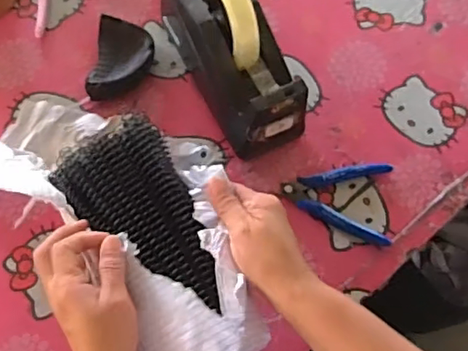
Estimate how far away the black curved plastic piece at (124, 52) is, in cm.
61.4
